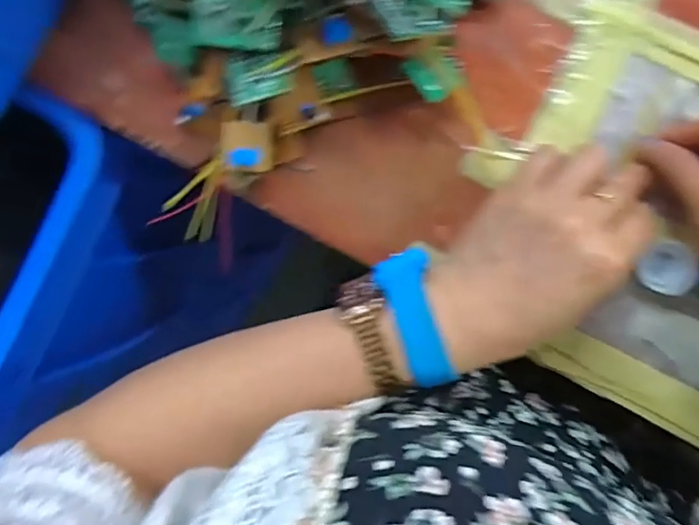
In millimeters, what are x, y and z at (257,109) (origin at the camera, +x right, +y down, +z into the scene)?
(-57, -95, 329)

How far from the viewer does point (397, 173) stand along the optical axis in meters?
0.337

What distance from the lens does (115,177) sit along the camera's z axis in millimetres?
423

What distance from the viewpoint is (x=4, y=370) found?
415 millimetres

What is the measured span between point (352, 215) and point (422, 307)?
0.332ft

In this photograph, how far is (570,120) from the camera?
12.11 inches

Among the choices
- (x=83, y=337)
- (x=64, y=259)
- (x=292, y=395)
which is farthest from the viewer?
(x=83, y=337)

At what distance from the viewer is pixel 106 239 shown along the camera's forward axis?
1.483 feet

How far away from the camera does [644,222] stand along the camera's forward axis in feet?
0.880

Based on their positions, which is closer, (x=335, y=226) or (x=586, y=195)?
(x=586, y=195)

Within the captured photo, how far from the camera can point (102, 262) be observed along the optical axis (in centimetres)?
46.4

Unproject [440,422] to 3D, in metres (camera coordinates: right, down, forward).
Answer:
(0.039, 0.066, 0.230)

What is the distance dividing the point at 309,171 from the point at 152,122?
11.2 cm

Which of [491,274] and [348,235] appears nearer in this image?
[491,274]

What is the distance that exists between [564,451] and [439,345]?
0.111 meters

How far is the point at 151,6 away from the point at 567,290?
29.7 centimetres

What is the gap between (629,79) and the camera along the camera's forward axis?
0.305 m

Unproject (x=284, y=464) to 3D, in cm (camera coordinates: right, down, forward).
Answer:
(-2.4, 7.5, 21.4)

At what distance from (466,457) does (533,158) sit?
0.154 meters

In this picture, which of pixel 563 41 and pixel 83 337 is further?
pixel 83 337

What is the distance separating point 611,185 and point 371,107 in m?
0.148

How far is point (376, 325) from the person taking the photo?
270 millimetres

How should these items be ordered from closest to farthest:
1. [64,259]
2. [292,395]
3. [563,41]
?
[292,395] → [563,41] → [64,259]
